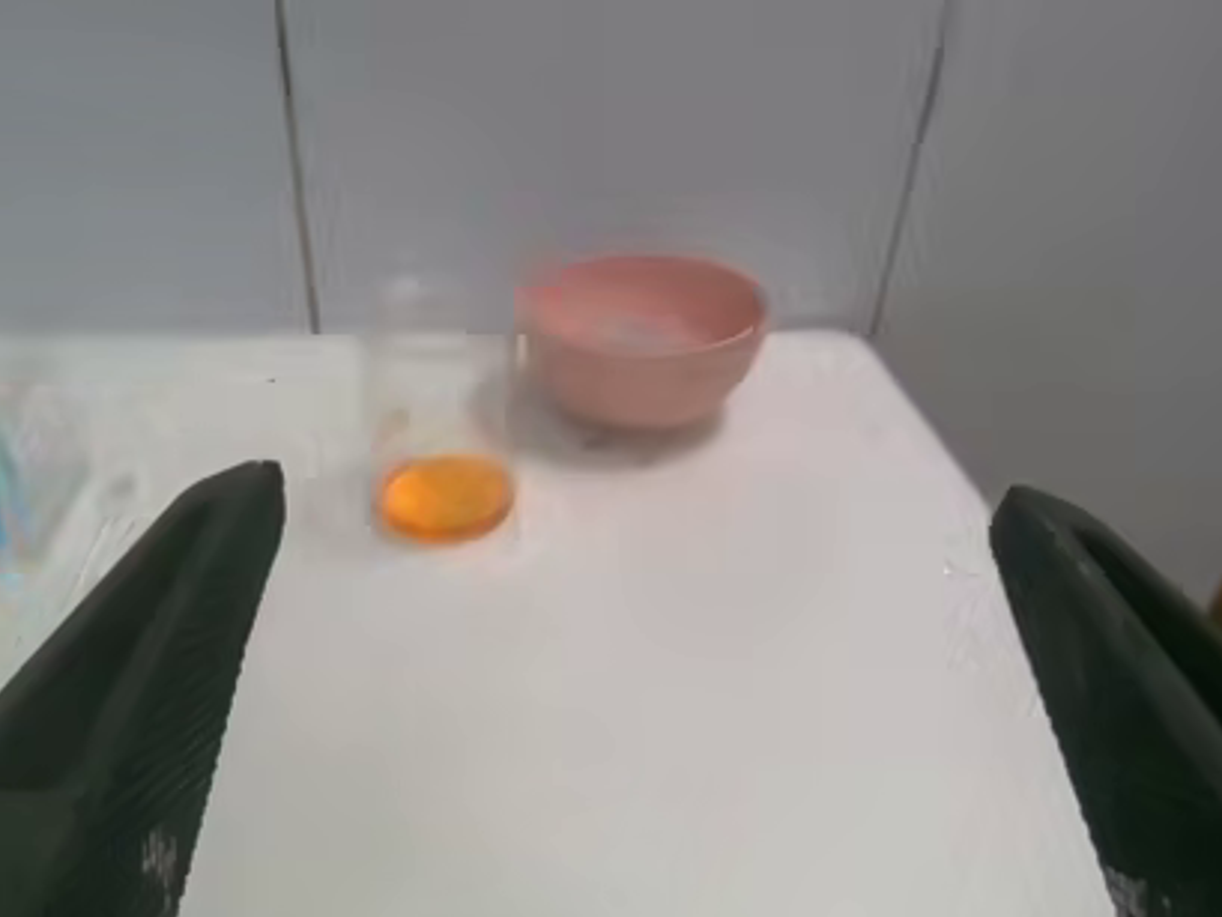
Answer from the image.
Query: Grasp planning: width of the pink bowl at (643, 324)? Use cm.
Result: Roughly 12.2 centimetres.
Query: how far away is the pink bowl at (643, 324) from the camera in this shot
Use cm.
Result: 60.8 centimetres, roughly.
